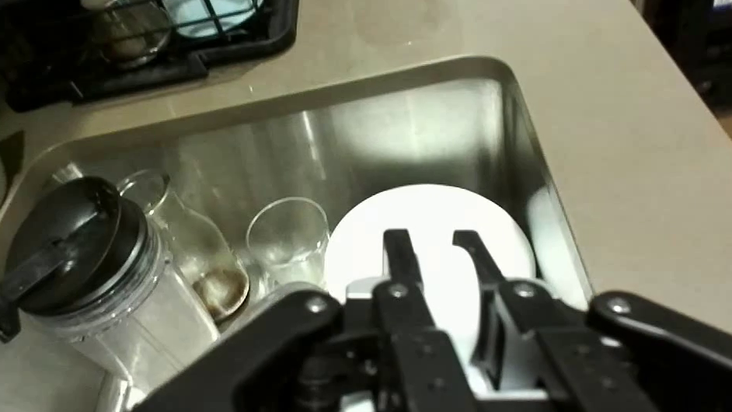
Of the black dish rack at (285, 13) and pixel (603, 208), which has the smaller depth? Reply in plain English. Pixel (603, 208) sits closer.
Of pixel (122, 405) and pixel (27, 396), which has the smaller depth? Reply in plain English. Pixel (27, 396) sits closer.
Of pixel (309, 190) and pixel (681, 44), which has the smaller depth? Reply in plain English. Pixel (309, 190) sits closer.
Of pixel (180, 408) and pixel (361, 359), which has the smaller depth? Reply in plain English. Pixel (180, 408) sits closer.
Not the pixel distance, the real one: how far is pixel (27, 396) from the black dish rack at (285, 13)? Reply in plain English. Somewhere around 37.4 centimetres.
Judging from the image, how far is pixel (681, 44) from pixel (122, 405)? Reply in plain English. Just about 150.2 centimetres.
